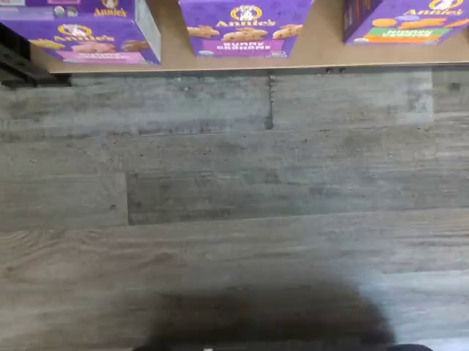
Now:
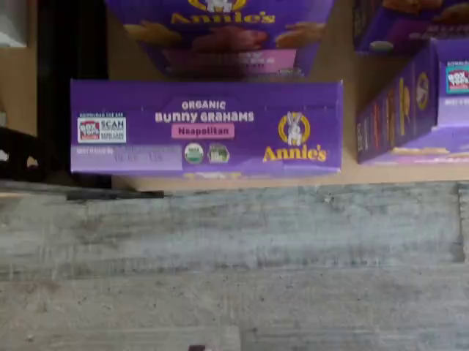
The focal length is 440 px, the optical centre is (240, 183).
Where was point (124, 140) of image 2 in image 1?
[24, 2]
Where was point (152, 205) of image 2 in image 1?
[63, 91]
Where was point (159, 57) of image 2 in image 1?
out of view
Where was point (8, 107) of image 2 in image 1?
out of view
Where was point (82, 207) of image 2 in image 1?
[12, 93]
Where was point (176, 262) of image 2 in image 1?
[81, 130]
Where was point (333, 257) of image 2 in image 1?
[189, 127]
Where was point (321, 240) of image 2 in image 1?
[181, 115]
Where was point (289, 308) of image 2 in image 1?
[159, 160]
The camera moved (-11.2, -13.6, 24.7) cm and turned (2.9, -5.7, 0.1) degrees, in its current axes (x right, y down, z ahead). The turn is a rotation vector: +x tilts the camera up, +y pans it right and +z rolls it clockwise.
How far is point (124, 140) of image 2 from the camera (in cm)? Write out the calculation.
Match in image 1: (24, 2)
Lens distortion: small
With the camera's turn undone = (24, 2) rotated by (-2.9, 5.7, -0.1) degrees = (79, 35)
Parallax in y = 35 - 140 = -105 px
Pixels from centre = 35 - 183 = -148 px
Depth = (focal length * move down - pixels from centre * move ahead) / parallax = (440 * (-13.6) - (-148) * 24.7) / (-105) = (-5984 - (-3655.6)) / (-105) = -2328.4 / (-105) = 22.2 cm
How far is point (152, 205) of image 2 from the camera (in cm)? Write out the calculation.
Match in image 1: (63, 91)
Lens distortion: small
With the camera's turn undone = (63, 91) rotated by (-2.9, 5.7, -0.1) degrees = (113, 117)
Parallax in y = 117 - 205 = -88 px
Pixels from centre = 117 - 183 = -66 px
Depth = (focal length * move down - pixels from centre * move ahead) / parallax = (440 * (-13.6) - (-66) * 24.7) / (-88) = (-5984 - (-1630.2)) / (-88) = -4353.8 / (-88) = 49.5 cm
